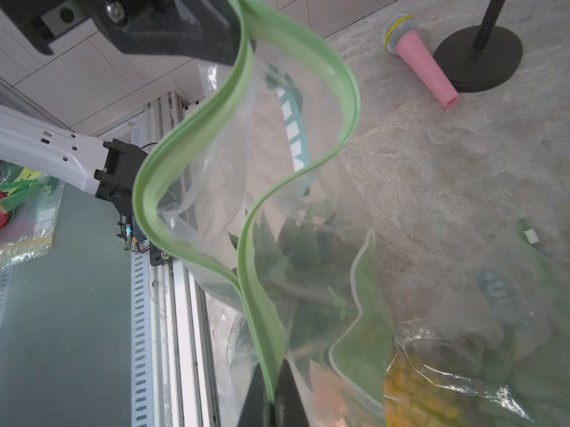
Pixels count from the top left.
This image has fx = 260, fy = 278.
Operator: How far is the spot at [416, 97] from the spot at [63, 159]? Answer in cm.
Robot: Roughly 53.5 cm
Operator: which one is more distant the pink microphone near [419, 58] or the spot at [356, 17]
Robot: The spot at [356, 17]
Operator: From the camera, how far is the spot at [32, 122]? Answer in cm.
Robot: Roughly 31.6 cm
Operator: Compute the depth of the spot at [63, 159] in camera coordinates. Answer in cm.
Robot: Roughly 32.6 cm
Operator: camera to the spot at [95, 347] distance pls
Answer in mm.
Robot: Roughly 432 mm
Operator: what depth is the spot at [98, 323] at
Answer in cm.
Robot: Roughly 44.9 cm
